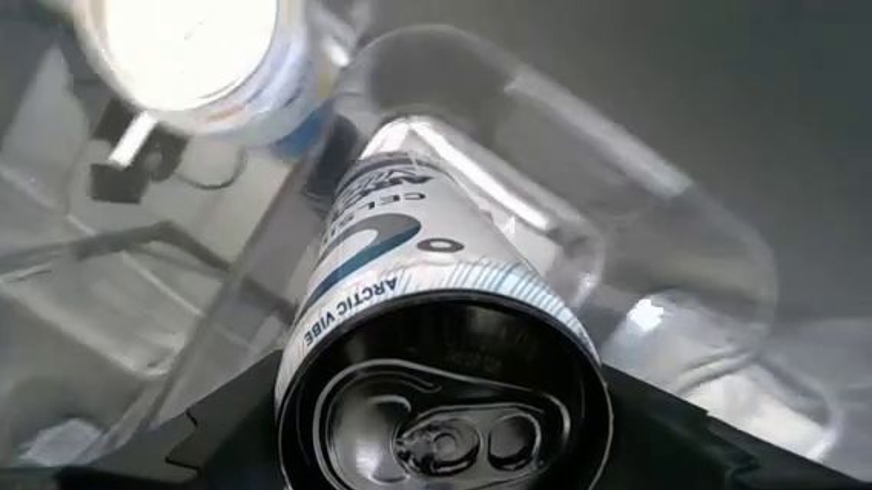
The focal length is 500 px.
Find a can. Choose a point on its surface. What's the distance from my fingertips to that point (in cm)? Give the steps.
Where the fingertips would meet: at (429, 364), depth ≈ 10.9 cm
Can: at (444, 409), depth ≈ 7.9 cm
Forward = object depth − fingertip depth = 7.9 − 10.9 = -3.0 cm
Right of the fingertips ≈ 0.0 cm
Down from the fingertips ≈ 0.2 cm
Total distance = √(forward² + right² + down²) = √((-3.0)² + 0.0² + 0.2²) = 3.0 cm
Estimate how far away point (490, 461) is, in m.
0.08
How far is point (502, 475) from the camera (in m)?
0.08
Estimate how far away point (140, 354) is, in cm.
29.5
